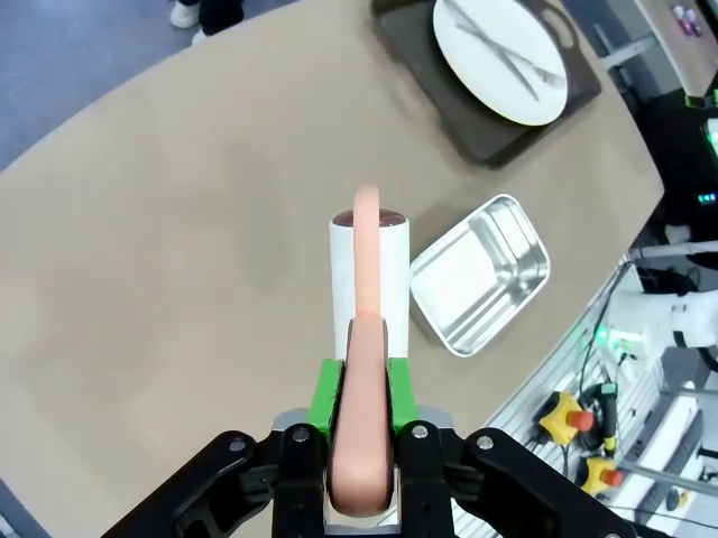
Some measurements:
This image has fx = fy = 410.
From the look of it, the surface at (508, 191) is 21.0 in from the camera.
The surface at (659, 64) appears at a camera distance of 79.8 in.
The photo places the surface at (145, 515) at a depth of 3.1 in.
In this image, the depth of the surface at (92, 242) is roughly 14.1 in.
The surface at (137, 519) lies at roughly 3.0 in from the camera.
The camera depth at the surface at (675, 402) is 33.6 in.
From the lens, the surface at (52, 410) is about 13.0 in away.
